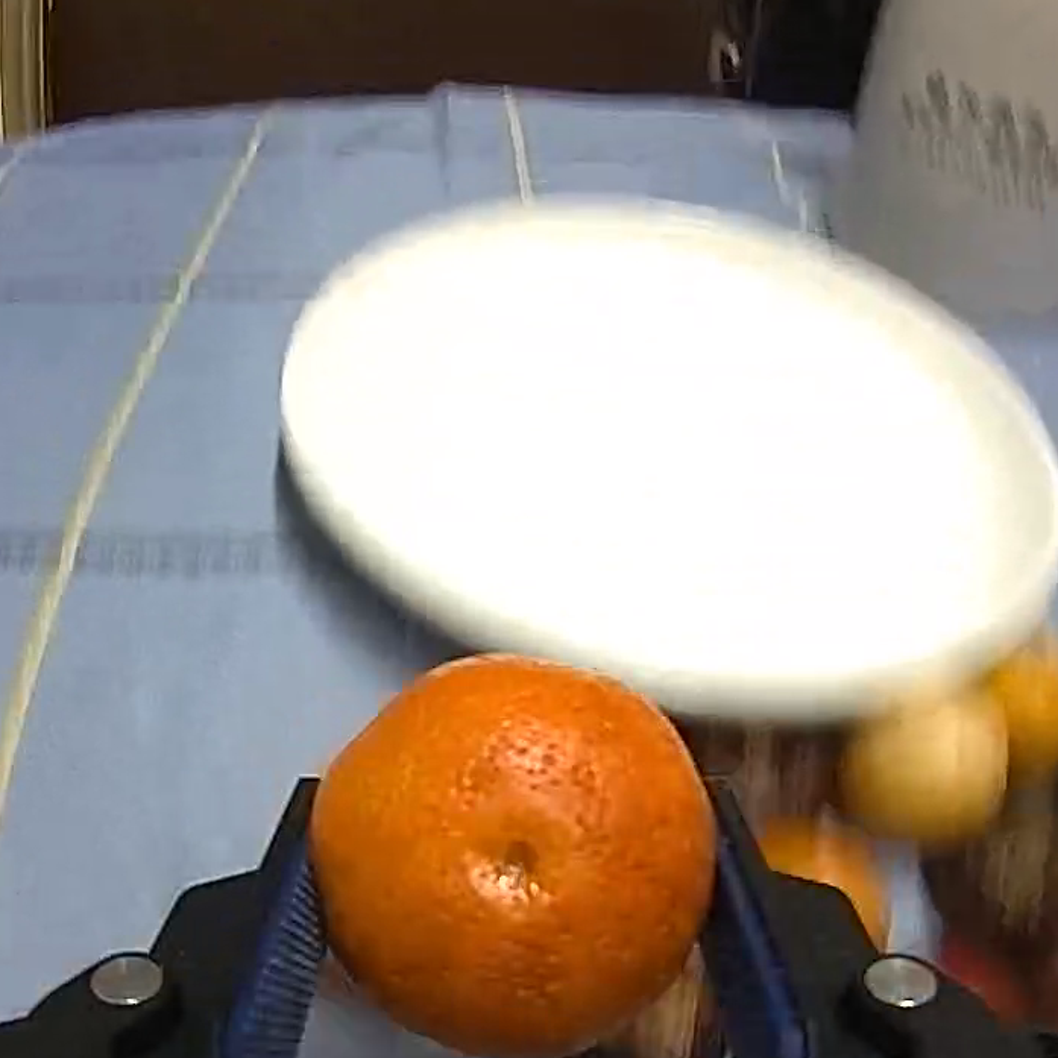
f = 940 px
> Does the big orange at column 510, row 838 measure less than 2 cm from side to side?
no
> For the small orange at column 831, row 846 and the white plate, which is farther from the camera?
the white plate
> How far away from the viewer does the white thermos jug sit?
roughly 34 cm
